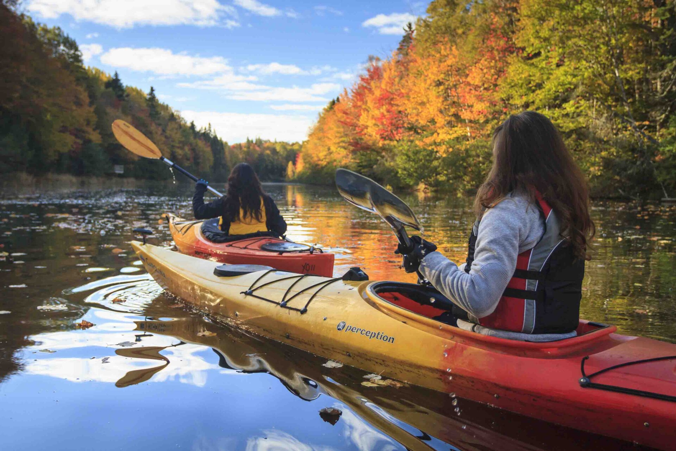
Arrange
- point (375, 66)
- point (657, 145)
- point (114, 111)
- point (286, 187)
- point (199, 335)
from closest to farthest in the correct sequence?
point (199, 335) → point (657, 145) → point (375, 66) → point (114, 111) → point (286, 187)

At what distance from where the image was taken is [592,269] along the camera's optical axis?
6191 mm

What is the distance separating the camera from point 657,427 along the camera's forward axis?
2.04 m

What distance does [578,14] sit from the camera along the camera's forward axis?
519 inches

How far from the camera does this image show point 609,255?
712cm

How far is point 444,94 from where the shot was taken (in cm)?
2097

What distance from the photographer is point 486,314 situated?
2.25 meters

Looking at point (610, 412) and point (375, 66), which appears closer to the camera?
point (610, 412)

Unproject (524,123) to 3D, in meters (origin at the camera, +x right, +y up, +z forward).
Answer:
(0.86, 0.47, 2.24)

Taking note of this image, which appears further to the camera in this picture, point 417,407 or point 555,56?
point 555,56

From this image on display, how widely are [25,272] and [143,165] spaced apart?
47219 millimetres

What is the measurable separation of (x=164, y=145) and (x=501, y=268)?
203 feet

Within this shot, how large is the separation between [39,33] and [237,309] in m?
36.1

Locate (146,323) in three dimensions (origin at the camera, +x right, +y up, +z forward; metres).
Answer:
(-1.63, -0.84, 4.11)

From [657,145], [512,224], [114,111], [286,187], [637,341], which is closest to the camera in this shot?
[512,224]

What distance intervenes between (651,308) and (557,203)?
2.99 meters

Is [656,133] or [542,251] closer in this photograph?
[542,251]

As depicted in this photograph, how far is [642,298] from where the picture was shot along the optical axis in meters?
4.73

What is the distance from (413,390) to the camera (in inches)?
111

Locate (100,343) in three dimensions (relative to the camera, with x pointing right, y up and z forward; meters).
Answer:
(-1.77, -0.88, 3.60)

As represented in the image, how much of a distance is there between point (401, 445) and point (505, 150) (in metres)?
1.47

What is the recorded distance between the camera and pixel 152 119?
60.7 meters

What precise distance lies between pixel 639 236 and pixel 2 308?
9581mm
